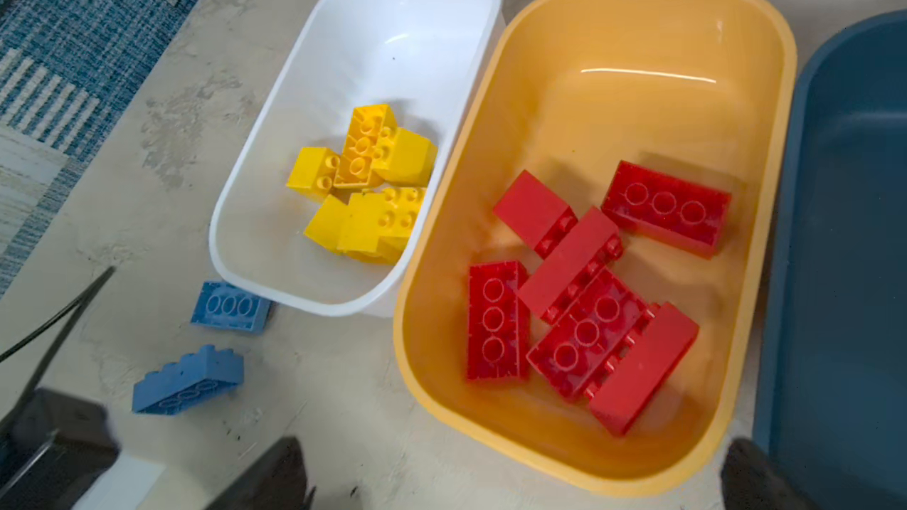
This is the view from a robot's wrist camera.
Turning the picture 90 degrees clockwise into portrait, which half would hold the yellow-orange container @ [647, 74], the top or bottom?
bottom
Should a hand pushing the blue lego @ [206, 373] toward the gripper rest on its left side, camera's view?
yes
